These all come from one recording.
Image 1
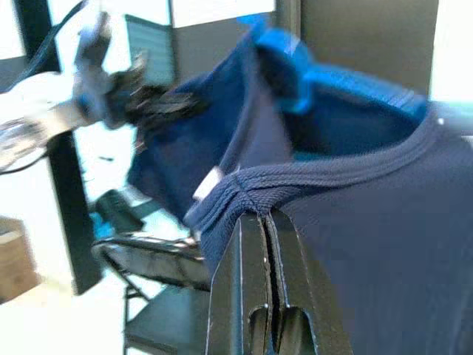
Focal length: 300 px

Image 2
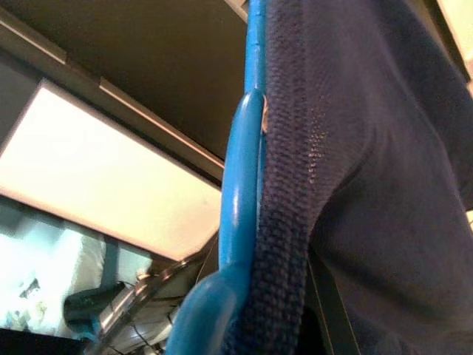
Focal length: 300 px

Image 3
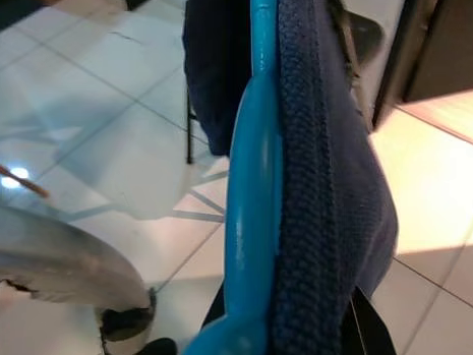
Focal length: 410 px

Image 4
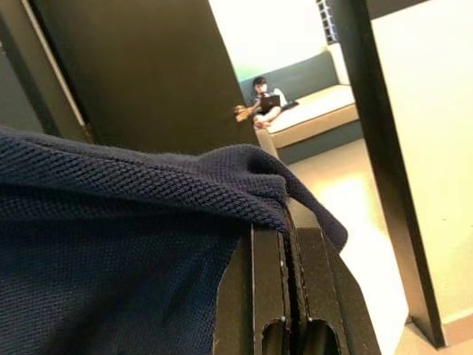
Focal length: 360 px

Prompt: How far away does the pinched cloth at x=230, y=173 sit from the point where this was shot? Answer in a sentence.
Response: The camera sees the pinched cloth at x=230, y=173 at a depth of 8.5 cm.

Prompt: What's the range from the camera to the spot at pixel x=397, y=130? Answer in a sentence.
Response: From where the picture was taken, the spot at pixel x=397, y=130 is about 85.3 cm away.

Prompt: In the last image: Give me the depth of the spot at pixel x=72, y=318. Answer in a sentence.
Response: The depth of the spot at pixel x=72, y=318 is 9.9 cm.

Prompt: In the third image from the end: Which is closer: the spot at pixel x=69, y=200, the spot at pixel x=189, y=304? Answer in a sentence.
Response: Of the spot at pixel x=69, y=200 and the spot at pixel x=189, y=304, nearest the camera position is the spot at pixel x=189, y=304.

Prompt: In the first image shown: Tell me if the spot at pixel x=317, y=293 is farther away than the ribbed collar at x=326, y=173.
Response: no

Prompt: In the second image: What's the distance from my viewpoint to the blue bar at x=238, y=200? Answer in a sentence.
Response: The depth of the blue bar at x=238, y=200 is 6.8 cm.

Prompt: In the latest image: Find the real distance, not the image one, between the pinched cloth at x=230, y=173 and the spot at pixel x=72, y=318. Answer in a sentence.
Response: The actual distance between the pinched cloth at x=230, y=173 and the spot at pixel x=72, y=318 is close to 6.0 cm.

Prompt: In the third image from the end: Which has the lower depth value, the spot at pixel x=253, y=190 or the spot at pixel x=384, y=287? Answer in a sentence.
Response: The nearer to the camera, of the spot at pixel x=253, y=190 and the spot at pixel x=384, y=287, is the spot at pixel x=253, y=190.

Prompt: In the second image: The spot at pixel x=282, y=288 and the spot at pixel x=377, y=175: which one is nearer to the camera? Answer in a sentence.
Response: Of the spot at pixel x=282, y=288 and the spot at pixel x=377, y=175, the lower depth value goes to the spot at pixel x=282, y=288.

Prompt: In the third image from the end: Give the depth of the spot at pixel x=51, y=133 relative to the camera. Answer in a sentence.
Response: The image puts the spot at pixel x=51, y=133 at a depth of 75.1 cm.

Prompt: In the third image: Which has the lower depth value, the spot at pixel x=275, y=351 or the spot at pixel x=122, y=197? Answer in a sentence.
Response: Out of the spot at pixel x=275, y=351 and the spot at pixel x=122, y=197, closest to the camera is the spot at pixel x=275, y=351.

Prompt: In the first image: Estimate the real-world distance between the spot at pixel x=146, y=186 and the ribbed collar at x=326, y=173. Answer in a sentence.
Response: The distance of the spot at pixel x=146, y=186 from the ribbed collar at x=326, y=173 is about 27.8 cm.

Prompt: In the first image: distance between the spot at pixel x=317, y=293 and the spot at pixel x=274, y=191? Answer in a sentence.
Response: The 3D distance between the spot at pixel x=317, y=293 and the spot at pixel x=274, y=191 comes to 4.2 cm.

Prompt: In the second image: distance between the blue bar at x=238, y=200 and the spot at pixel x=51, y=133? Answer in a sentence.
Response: A straight line from the blue bar at x=238, y=200 to the spot at pixel x=51, y=133 would be 84.3 cm long.

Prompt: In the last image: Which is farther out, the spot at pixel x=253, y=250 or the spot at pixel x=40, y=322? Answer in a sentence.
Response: In terms of distance to the camera, between the spot at pixel x=253, y=250 and the spot at pixel x=40, y=322 the larger belongs to the spot at pixel x=40, y=322.

